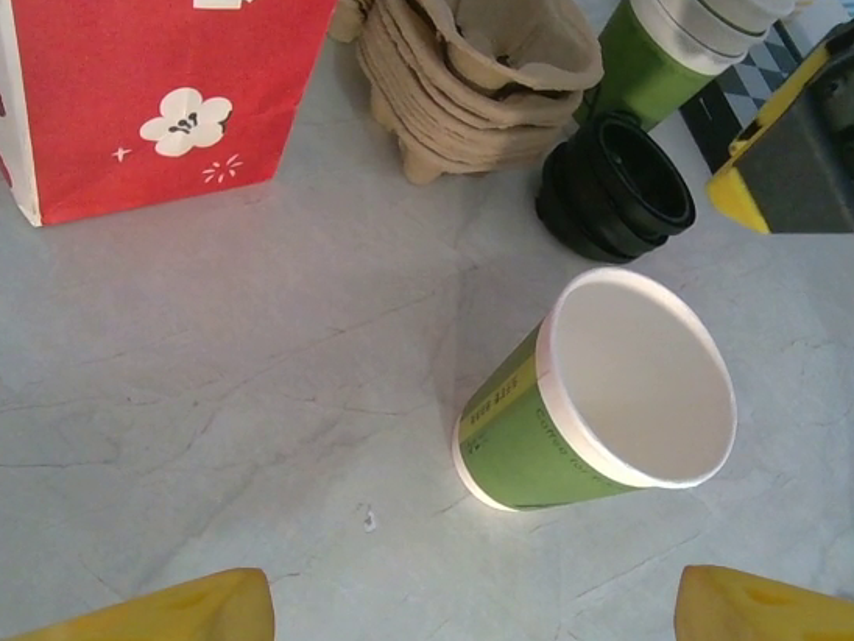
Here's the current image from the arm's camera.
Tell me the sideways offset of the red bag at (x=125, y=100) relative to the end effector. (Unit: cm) Left by 12.3 cm.
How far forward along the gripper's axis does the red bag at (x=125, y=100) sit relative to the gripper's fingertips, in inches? 6.7 in.
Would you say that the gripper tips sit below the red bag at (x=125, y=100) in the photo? Yes.
